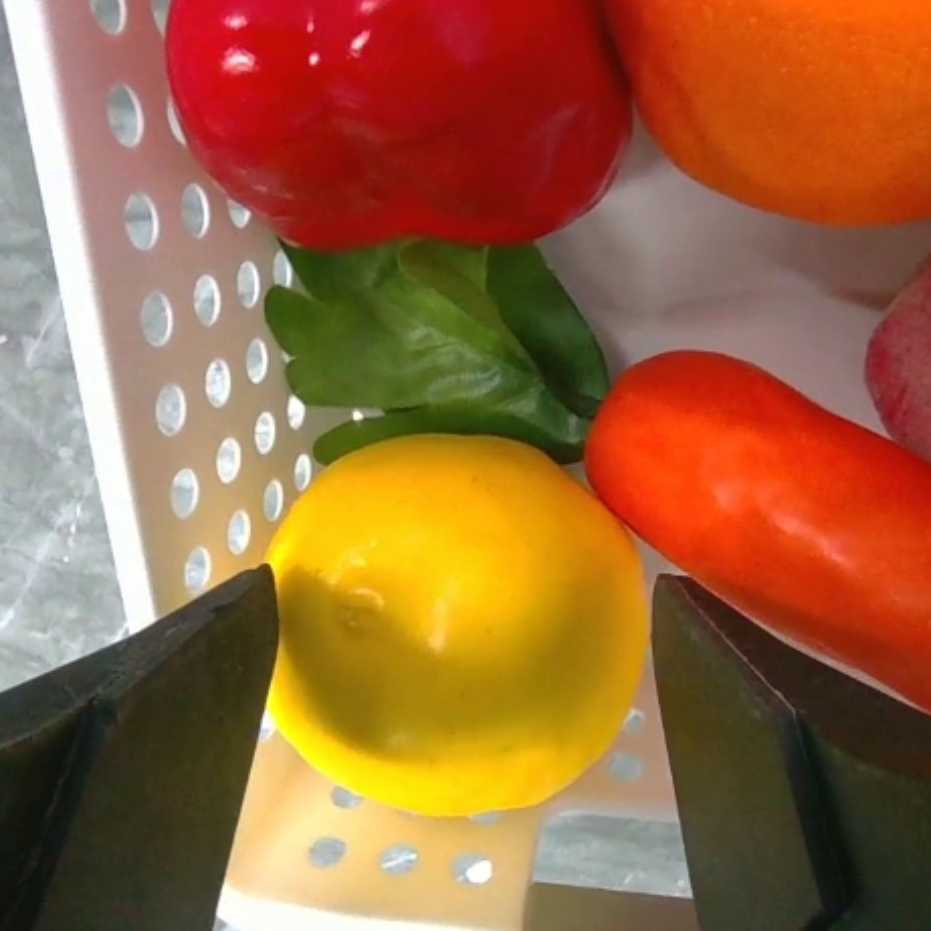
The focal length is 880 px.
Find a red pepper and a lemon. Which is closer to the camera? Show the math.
Red pepper: pixel (392, 120), depth ≈ 11.0 cm
Lemon: pixel (463, 610), depth ≈ 14.3 cm
Depths: 11.0 < 14.3
Answer: red pepper
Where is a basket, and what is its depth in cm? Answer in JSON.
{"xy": [689, 271], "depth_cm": 18.8}
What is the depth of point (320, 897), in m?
0.166
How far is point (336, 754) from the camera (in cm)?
15.5
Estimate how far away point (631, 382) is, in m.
0.169
